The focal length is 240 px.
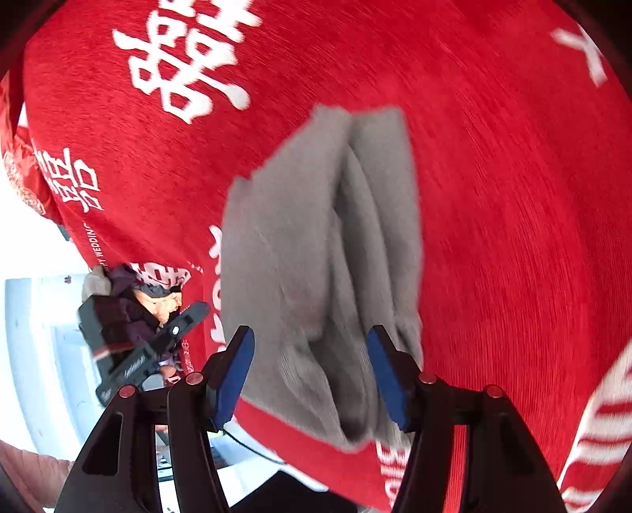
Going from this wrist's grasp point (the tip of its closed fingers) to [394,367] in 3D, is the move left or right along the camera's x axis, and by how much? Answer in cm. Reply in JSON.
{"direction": "right", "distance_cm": 3.1}

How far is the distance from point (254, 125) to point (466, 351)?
11.83 inches

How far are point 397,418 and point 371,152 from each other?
163 mm

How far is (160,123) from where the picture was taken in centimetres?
22.8

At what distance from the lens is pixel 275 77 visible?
0.620ft

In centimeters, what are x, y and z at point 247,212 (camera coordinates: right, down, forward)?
(-5.4, -4.8, 20.3)

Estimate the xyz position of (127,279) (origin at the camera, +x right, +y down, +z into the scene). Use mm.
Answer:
(-790, 49, 838)

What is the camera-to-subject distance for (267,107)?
0.735 ft

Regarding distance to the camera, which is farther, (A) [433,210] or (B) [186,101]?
(B) [186,101]

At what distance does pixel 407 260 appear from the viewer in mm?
141

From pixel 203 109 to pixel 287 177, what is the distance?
0.517 feet

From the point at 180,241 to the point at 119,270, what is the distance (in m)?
0.571

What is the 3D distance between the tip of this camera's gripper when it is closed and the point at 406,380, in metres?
0.063

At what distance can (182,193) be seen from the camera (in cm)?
36.5

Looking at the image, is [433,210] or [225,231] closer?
[433,210]

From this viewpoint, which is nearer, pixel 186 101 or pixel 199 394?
pixel 199 394

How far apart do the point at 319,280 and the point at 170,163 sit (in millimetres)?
308

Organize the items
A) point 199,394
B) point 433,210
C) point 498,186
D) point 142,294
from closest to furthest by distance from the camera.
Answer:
point 199,394 < point 498,186 < point 433,210 < point 142,294

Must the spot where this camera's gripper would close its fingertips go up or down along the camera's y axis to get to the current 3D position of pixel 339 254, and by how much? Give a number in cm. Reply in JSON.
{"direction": "up", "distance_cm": 4.5}

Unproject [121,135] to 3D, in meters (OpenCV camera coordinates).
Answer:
(-0.285, -0.200, 0.243)

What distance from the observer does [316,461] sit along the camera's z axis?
8.67 inches

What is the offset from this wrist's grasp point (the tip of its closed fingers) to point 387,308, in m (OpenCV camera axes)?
(0.044, -0.013, 0.006)

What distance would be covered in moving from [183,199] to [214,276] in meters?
0.202

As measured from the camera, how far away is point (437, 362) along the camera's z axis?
126 mm

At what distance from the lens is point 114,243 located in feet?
1.885

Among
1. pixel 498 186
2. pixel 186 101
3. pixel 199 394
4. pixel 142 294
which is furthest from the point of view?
pixel 142 294

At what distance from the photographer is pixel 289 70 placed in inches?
7.12
